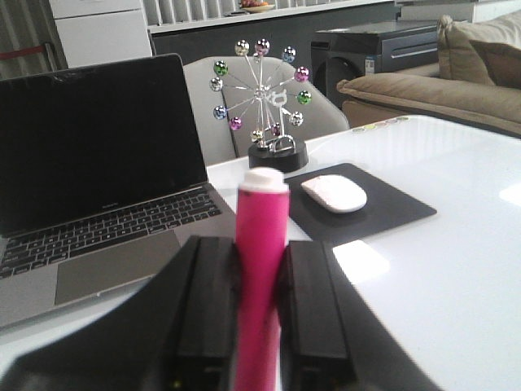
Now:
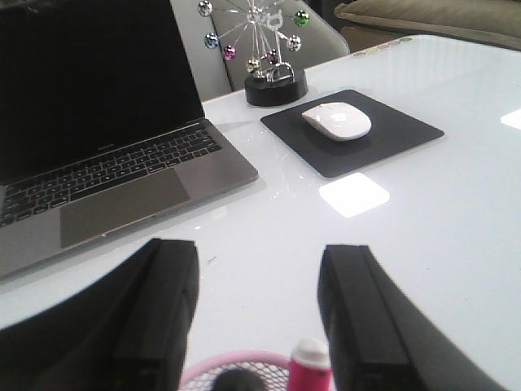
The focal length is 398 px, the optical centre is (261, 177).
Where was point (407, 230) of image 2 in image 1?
[399, 308]
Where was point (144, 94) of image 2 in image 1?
[152, 157]
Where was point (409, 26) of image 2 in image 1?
[407, 104]
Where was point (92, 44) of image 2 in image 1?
[108, 110]
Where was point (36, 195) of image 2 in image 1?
[36, 249]
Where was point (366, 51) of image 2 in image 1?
[365, 128]
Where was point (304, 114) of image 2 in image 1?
[303, 184]
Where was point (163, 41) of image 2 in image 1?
[174, 111]
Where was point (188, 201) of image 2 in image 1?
hidden
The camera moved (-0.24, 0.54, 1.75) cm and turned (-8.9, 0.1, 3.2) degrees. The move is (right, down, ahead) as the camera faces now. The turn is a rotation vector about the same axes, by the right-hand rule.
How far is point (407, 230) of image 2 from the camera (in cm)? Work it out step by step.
In image 1: (399, 308)
Lens distortion: small
Corrected for the turn = (399, 308) rotated by (8.9, -0.1, -3.2) degrees = (398, 235)
Shift in x = 398 − 407 = -9 px, too small to triangulate
Estimated depth ≈ 35.8 cm
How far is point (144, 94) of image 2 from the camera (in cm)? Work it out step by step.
In image 1: (152, 157)
Lens distortion: small
Corrected for the turn = (152, 157) rotated by (8.9, -0.1, -3.2) degrees = (146, 100)
Shift in y = 100 − 94 = 6 px, too small to triangulate
Estimated depth ≈ 57.7 cm
